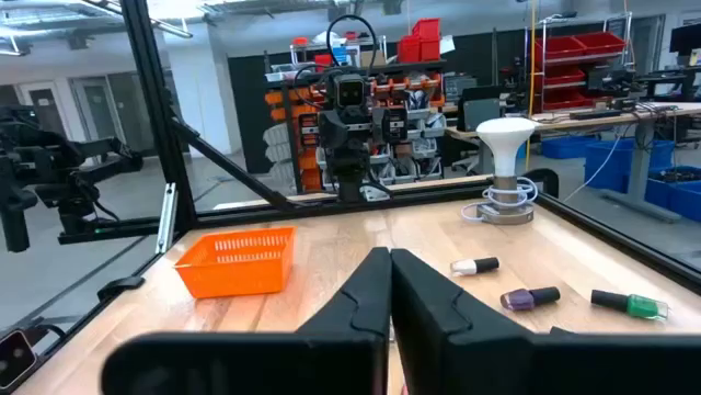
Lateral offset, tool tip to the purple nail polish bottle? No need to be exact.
17 centimetres to the right

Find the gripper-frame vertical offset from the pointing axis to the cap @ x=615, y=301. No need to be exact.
17 centimetres down

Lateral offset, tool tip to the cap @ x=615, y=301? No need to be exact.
26 centimetres to the right

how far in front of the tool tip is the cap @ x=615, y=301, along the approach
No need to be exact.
21 centimetres

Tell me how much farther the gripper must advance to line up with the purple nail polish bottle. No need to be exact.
22 centimetres

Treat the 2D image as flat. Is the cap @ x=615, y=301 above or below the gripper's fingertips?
below

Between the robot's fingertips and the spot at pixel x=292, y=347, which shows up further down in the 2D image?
the spot at pixel x=292, y=347

